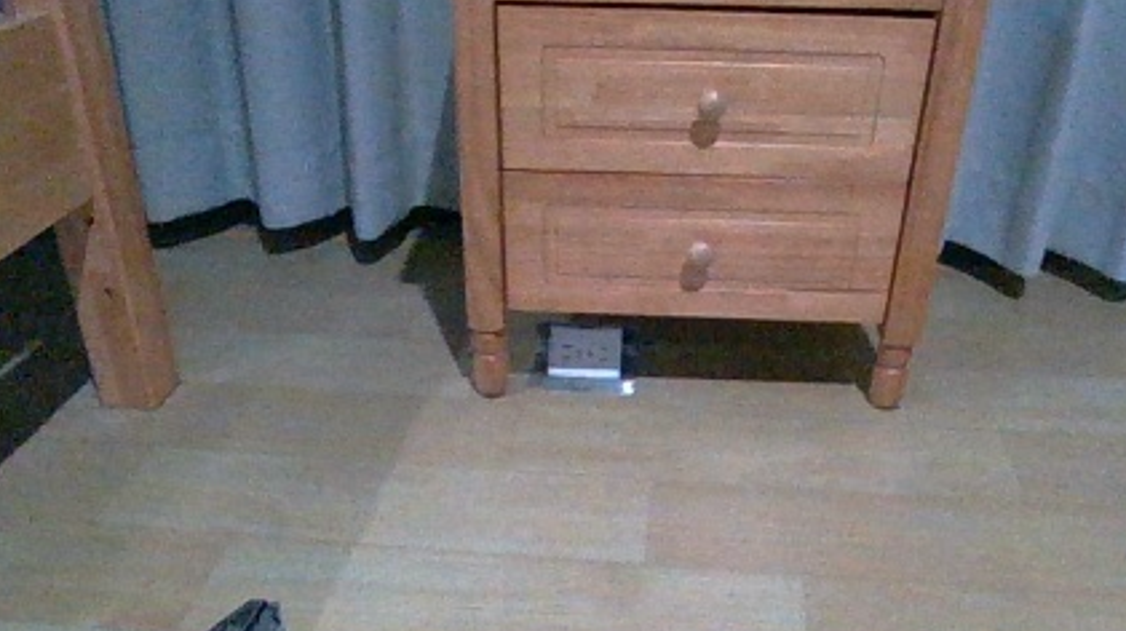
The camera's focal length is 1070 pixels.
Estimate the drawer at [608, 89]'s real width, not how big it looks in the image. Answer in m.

0.139 meters

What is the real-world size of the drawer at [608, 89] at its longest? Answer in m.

0.368 meters

